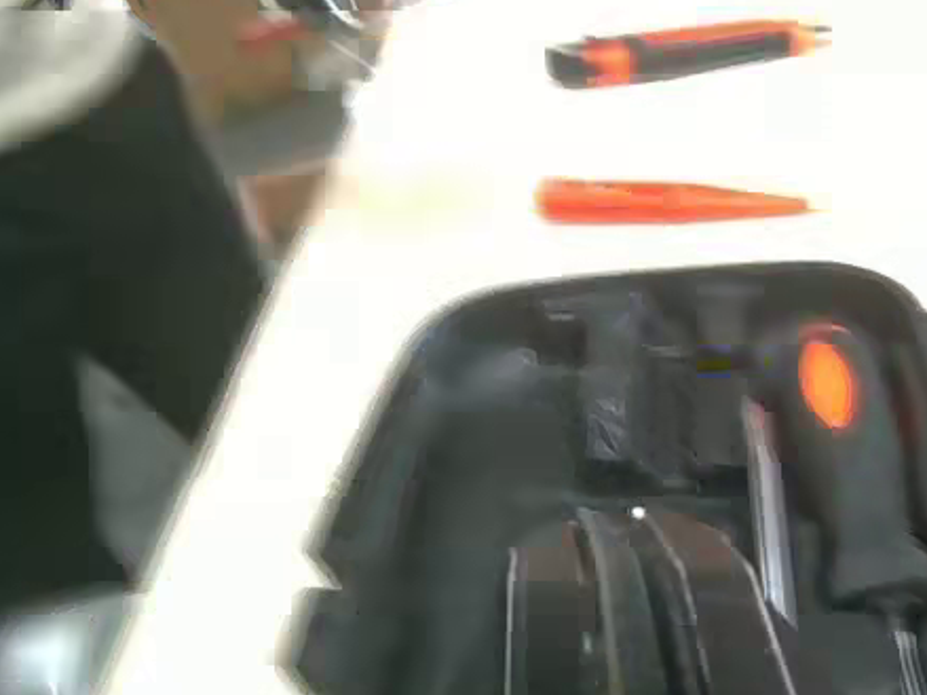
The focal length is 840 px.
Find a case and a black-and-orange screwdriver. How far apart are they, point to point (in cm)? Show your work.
Case: at (600, 679), depth ~ 6.3 cm
Black-and-orange screwdriver: at (653, 55), depth ~ 45.1 cm
Gap across the image ~ 23.2 cm
Depth gap = 45.1 - 6.3 = 38.8 cm
Distance = sqrt(gap across the image**2 + depth gap**2) = sqrt(23.2**2 + 38.8**2) = 45.2 cm
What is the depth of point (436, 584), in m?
0.193
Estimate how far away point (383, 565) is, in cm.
18.3
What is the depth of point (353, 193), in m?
0.411
